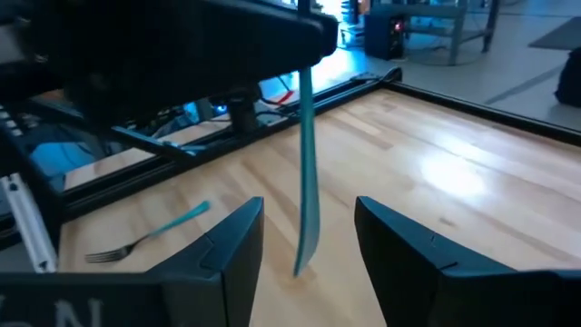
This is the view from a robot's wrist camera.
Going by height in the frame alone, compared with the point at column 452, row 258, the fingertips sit higher.
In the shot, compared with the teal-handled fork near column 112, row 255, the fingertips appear higher.
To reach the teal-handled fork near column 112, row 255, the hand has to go left.
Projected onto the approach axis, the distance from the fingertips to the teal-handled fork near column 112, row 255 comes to 23.6 centimetres.
